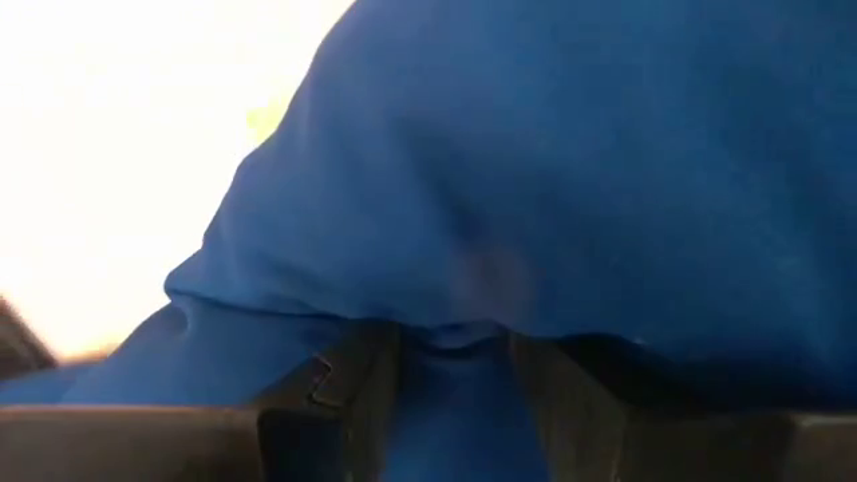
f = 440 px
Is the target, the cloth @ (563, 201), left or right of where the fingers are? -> right
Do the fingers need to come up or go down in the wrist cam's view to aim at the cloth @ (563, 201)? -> up
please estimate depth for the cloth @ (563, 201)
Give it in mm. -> 72 mm
